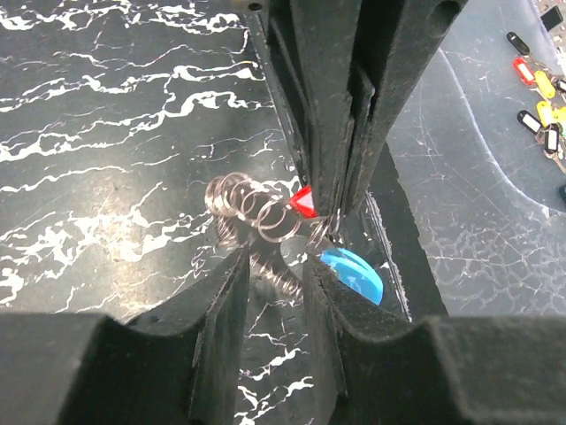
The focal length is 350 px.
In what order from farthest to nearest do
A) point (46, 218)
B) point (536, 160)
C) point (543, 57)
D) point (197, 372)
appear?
point (543, 57) > point (536, 160) > point (46, 218) > point (197, 372)

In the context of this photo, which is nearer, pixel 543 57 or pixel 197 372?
pixel 197 372

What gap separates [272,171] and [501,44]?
1.510ft

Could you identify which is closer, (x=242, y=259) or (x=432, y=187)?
(x=242, y=259)

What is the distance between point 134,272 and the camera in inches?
14.17

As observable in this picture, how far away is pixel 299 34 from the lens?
95 mm

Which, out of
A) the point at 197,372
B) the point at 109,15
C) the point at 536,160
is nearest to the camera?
the point at 197,372

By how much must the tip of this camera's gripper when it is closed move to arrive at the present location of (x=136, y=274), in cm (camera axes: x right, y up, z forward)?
(-14.4, -4.3, 21.0)

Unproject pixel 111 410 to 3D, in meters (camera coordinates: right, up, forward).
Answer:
(-0.018, -0.022, 0.038)

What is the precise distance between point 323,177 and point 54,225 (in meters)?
0.330

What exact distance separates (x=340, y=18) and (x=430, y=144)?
0.445 meters

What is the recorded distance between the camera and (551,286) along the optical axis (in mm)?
490

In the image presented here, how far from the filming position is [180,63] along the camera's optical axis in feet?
1.374

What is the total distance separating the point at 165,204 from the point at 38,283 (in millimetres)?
144

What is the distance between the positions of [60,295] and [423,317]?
408 millimetres

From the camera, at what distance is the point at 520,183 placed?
515 mm

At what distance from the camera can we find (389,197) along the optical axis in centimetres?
45.0

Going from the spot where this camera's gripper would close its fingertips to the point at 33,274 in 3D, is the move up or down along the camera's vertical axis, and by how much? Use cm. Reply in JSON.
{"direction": "down", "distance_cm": 3.9}

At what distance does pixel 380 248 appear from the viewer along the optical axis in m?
0.435

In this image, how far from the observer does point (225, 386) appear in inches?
3.58

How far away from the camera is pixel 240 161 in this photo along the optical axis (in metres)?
0.412

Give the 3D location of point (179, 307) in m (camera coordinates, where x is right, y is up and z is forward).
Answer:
(-0.024, -0.023, 0.085)

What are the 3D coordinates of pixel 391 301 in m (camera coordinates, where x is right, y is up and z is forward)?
(0.141, -0.106, 0.424)

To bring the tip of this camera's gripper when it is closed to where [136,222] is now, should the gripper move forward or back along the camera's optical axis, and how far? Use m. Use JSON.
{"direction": "forward", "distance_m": 0.221}

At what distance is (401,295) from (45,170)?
0.427 metres

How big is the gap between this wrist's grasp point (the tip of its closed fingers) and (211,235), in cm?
24.7

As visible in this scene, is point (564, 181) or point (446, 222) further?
point (564, 181)
